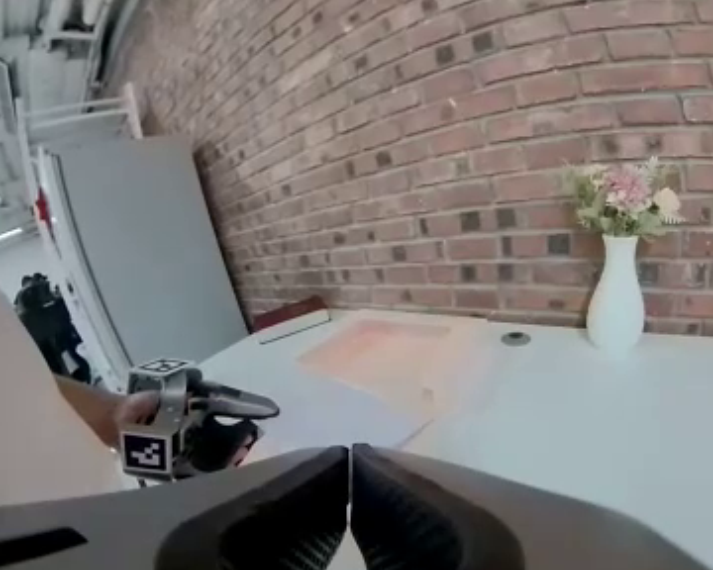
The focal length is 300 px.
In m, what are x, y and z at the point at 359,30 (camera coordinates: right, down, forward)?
(0.014, -0.693, 0.680)

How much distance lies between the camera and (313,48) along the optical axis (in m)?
0.777

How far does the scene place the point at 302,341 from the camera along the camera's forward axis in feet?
2.925

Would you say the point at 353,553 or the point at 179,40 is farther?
the point at 179,40

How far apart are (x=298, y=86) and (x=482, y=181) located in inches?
25.69

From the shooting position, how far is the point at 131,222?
1027 mm

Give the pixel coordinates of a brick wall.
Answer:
(603, 4)

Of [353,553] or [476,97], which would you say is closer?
[353,553]

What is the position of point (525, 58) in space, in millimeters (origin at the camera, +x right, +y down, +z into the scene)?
(358, -479, 504)

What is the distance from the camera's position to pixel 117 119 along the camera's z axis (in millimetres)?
1501

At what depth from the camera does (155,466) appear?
26.3cm

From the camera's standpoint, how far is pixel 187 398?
33.3 centimetres

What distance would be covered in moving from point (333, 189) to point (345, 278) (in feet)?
0.982

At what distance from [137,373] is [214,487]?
39.0cm

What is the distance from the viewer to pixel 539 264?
25.22 inches

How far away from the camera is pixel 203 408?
0.350 metres

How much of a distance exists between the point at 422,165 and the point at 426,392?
544 mm

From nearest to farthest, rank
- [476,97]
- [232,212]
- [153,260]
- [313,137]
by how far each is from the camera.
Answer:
[476,97]
[313,137]
[153,260]
[232,212]
